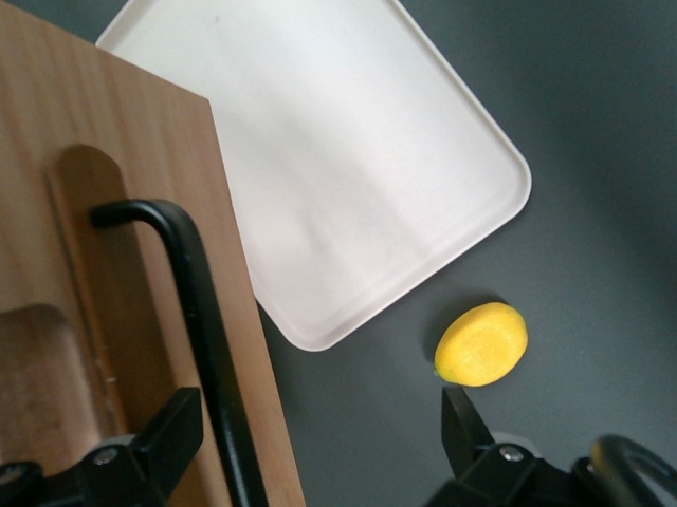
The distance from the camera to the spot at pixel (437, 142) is 35.2 centimetres.
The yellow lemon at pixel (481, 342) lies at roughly 33.0 centimetres from the camera.
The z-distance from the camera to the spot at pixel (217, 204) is 22.4 centimetres.
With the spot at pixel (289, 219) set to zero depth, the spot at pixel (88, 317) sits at -26.0 centimetres.
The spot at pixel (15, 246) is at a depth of 11.5 centimetres.
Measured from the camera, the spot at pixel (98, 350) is 13.2 centimetres away.
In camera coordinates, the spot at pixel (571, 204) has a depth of 33.6 centimetres.
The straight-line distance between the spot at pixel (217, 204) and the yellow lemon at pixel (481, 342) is 23.3 centimetres.
